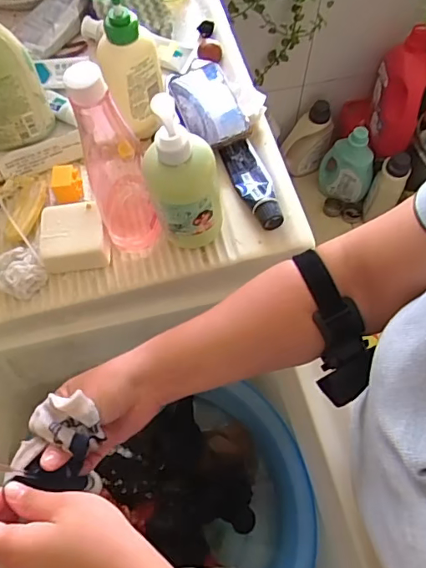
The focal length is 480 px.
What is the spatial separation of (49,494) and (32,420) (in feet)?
0.210

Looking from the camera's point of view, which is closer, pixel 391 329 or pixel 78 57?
pixel 391 329

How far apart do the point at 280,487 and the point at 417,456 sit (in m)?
0.357

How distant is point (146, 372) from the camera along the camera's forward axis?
39.6 cm

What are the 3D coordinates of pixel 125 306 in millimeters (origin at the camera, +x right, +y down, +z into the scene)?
(-100, 25, 546)

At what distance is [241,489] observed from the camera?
58.8cm

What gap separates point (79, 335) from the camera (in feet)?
1.863

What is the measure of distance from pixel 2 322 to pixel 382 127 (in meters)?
1.395

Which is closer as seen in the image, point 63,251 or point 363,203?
point 63,251

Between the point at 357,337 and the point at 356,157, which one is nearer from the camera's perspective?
the point at 357,337

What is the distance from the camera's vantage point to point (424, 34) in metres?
1.383

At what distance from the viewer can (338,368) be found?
410 millimetres

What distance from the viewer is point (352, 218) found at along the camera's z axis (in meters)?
1.765

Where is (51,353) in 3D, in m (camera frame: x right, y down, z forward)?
(-0.197, 0.085, 0.583)

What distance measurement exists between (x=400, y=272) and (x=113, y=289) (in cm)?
30.0

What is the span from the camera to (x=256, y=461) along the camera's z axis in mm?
625

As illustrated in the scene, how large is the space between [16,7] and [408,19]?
1363 mm

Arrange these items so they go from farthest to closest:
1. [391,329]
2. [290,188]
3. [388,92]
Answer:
[388,92] → [290,188] → [391,329]

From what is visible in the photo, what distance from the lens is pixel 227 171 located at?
22.83 inches

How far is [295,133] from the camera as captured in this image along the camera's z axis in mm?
1688

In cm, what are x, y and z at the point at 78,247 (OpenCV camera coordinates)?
(-14.3, -3.9, 51.0)

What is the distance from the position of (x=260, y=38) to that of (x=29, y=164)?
98.0cm

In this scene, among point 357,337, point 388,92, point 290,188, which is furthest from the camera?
point 388,92
